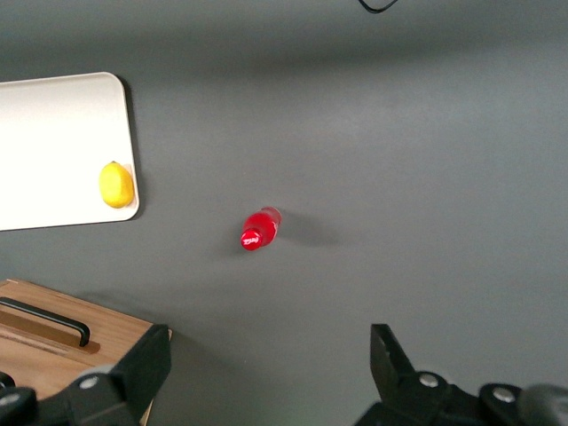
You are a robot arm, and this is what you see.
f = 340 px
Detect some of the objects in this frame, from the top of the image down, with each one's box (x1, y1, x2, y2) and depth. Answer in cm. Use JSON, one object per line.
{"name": "white tray", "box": [0, 73, 139, 230], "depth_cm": 63.0}
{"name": "yellow lemon", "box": [99, 162, 134, 209], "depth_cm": 59.4}
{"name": "red bottle", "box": [241, 207, 281, 251], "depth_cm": 47.2}
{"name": "wooden box", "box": [0, 280, 152, 399], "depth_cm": 49.6}

